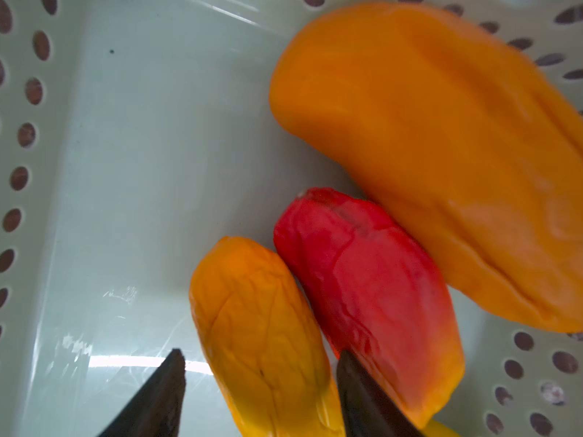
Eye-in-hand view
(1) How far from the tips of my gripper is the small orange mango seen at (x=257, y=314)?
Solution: 26mm
